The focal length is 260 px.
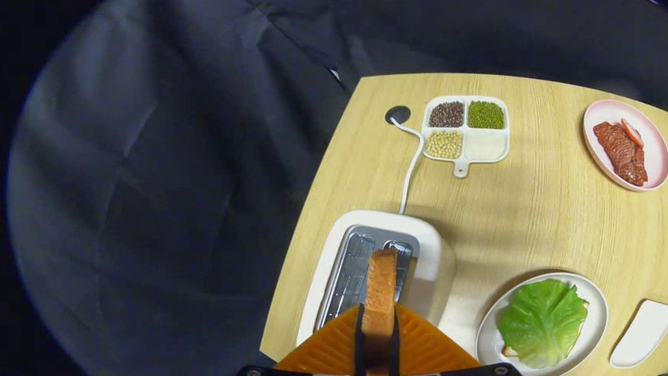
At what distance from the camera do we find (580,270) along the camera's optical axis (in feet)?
0.70

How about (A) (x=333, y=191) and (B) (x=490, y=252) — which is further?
(A) (x=333, y=191)

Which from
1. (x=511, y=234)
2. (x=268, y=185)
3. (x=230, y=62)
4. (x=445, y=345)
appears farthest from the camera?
(x=268, y=185)

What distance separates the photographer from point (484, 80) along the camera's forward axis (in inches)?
17.07

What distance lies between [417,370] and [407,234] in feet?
0.54

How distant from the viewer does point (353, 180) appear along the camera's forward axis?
1.628 feet

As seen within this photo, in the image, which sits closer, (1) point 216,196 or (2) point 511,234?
(2) point 511,234

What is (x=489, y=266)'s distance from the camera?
298 mm

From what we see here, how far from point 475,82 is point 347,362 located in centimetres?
57.7

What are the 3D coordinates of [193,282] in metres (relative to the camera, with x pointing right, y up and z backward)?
(-0.456, -0.321, -0.668)

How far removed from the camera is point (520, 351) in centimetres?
19.6

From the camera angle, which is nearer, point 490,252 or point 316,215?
point 490,252

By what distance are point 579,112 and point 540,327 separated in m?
0.43

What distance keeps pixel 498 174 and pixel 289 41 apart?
2.392ft

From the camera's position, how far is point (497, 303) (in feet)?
0.80

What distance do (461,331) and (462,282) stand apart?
0.280 ft

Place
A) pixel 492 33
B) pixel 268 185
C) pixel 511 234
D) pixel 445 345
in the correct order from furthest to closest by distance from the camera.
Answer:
pixel 268 185, pixel 492 33, pixel 511 234, pixel 445 345

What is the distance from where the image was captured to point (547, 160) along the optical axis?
11.94 inches

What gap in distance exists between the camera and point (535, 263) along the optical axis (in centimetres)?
26.0

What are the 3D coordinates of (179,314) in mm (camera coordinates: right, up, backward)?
(-519, -435, -611)

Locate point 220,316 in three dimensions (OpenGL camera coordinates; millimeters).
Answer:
(-413, -482, -713)

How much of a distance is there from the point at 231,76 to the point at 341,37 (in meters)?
0.39

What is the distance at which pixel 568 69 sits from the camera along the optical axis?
12.91 inches
